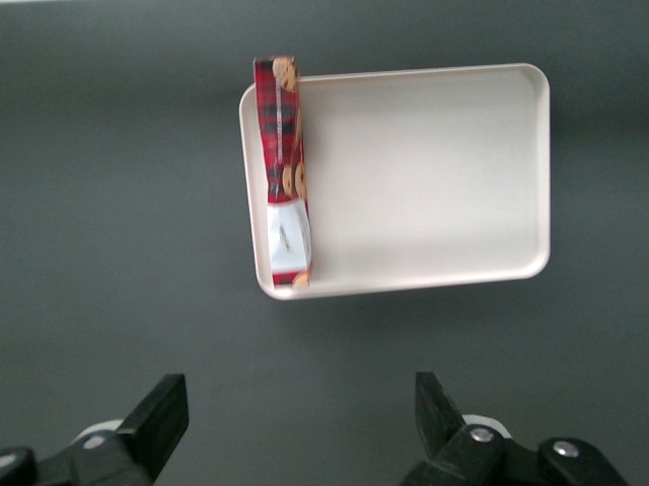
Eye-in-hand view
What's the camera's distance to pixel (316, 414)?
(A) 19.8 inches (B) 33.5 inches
A

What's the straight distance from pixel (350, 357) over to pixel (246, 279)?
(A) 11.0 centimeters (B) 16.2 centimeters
B

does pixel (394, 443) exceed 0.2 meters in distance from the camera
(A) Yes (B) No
A

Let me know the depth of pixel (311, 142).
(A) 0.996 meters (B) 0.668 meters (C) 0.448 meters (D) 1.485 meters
C

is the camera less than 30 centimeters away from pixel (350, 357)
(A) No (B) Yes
A

